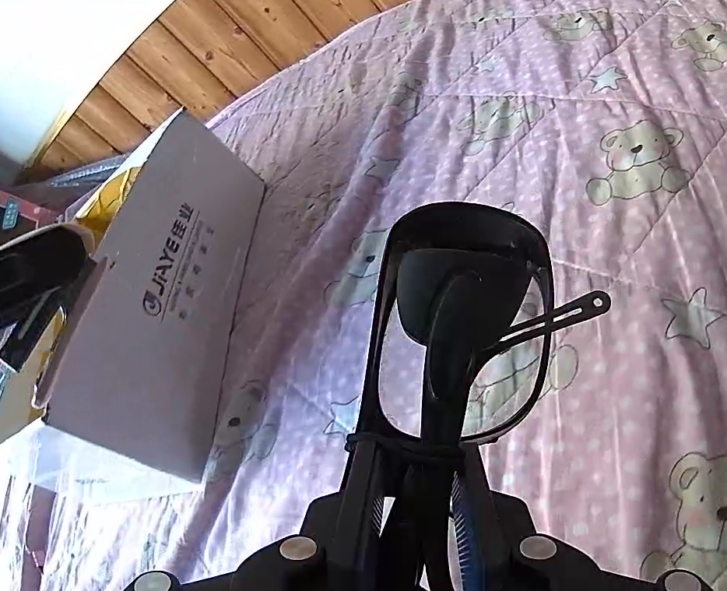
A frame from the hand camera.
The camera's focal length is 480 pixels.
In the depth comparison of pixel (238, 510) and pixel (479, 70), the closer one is pixel (238, 510).
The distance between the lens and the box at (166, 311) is 31.4 cm.
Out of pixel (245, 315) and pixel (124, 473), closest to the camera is pixel (124, 473).
